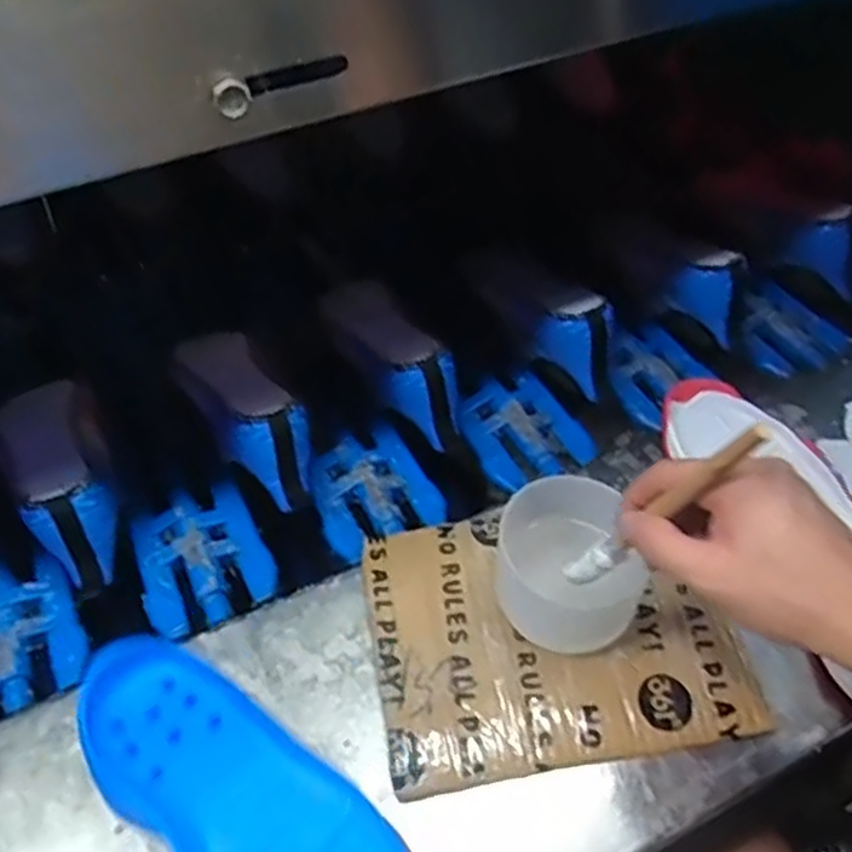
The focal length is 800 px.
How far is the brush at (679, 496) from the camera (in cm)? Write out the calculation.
Edges: (570, 581), (769, 433)
Actual size parallel to the image plane: about 13.0 cm
Apparent size = sqrt((769 - 570)^2 + (581 - 433)^2) = 248 px
Distance from the camera = focal length * actual size / apparent size = 800 * 13.0 / 248 = 41.9 cm
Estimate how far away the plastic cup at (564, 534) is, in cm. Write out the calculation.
Edges: (571, 474), (571, 654)
Actual size parallel to the image plane: about 11.2 cm
Apparent size = 654 - 474 = 180 px
Distance from the camera = focal length * actual size / apparent size = 800 * 11.2 / 180 = 49.8 cm
